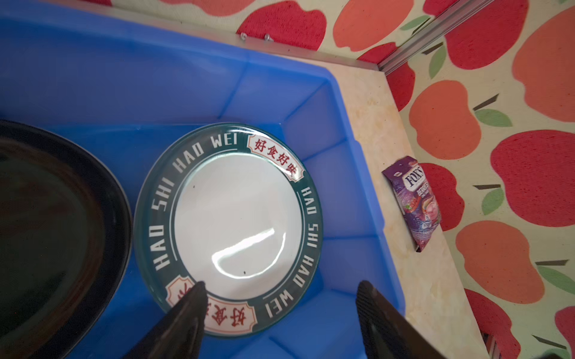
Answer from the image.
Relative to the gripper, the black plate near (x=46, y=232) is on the left.
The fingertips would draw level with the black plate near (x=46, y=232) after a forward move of 3.9 cm.
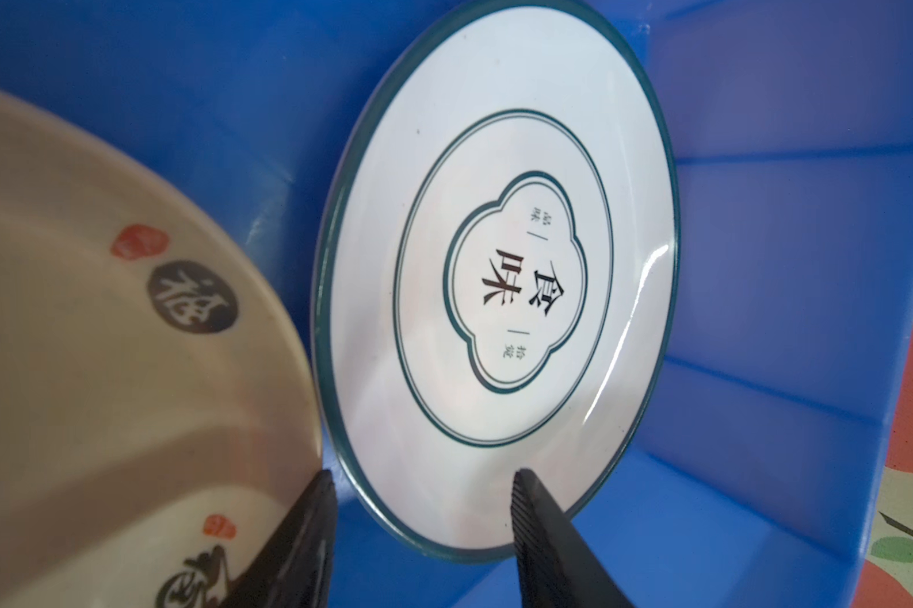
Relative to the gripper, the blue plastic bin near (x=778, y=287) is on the right.
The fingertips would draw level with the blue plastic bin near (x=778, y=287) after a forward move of 7.7 cm.
